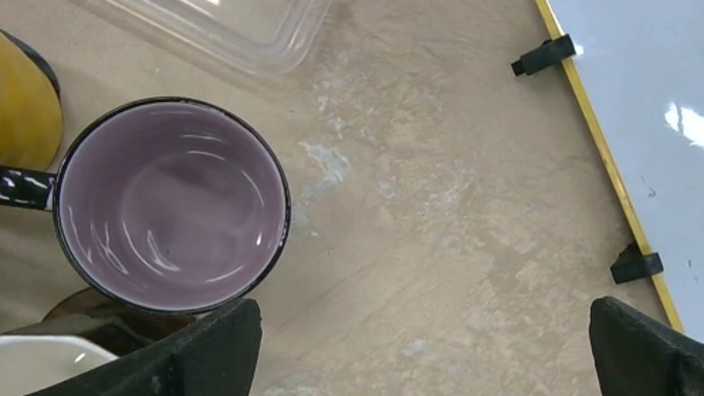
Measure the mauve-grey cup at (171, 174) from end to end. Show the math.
Actual span ≈ 8.6 cm
Edge pixels: (171, 98), (171, 312)
Span in the image = 312 − 98 = 214 px
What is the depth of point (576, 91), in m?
0.347
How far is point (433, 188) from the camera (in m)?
0.350
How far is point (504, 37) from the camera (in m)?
0.360
